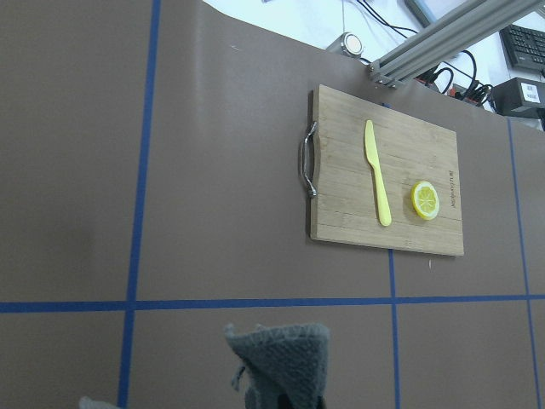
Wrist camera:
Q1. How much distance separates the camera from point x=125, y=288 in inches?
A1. approx. 17.0 in

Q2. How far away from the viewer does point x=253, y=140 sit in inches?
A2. approx. 21.5 in

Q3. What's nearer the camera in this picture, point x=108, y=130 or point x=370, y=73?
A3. point x=108, y=130

